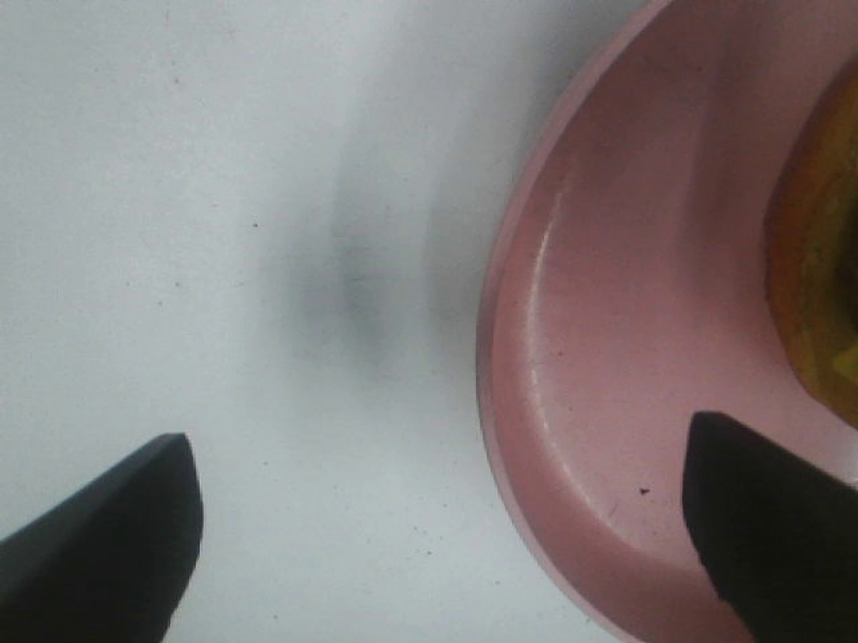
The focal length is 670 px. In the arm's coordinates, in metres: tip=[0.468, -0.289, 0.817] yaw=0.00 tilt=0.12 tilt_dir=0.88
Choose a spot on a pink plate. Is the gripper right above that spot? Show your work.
Pink plate: at (605, 350)
Spot straight below the gripper: (408, 359)
Error right in the image ≈ 0.052 m
Error up in the image ≈ 0.002 m
Image right, in the arm's axes = (cos(yaw), sin(yaw)) = (cos(0.00), sin(0.00)) = (1.000, 0.000)
Image up, in the arm's axes = (-sin(yaw), cos(yaw)) = (0.000, 1.000)
Move = error right · image right + error up · image up = 0.052 · (1.000, 0.000) + 0.002 · (0.000, 1.000) = (0.052, 0.002) m
Goal = tip + move = (0.468, -0.289) + (0.052, 0.002) = (0.520, -0.287) m
Distance to move = √(0.052² + 0.002²) = 0.052 m
Lined up (within 0.02 m)? 0.052 ≥ 0.02, so no
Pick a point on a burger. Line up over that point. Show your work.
Burger: at (823, 241)
Spot straight below the gripper: (408, 359)
Error right in the image ≈ 0.094 m
Error up in the image ≈ 0.035 m
Image right, in the arm's axes = (cos(yaw), sin(yaw)) = (cos(0.00), sin(0.00)) = (1.000, 0.000)
Image up, in the arm's axes = (-sin(yaw), cos(yaw)) = (0.000, 1.000)
Move = error right · image right + error up · image up = 0.094 · (1.000, 0.000) + 0.035 · (0.000, 1.000) = (0.094, 0.035) m
Goal = tip + move = (0.468, -0.289) + (0.094, 0.035) = (0.562, -0.254) m
Distance to move = √(0.094² + 0.035²) = 0.100 m
Lined up already (within 0.02 m)? 0.100 ≥ 0.02, so no
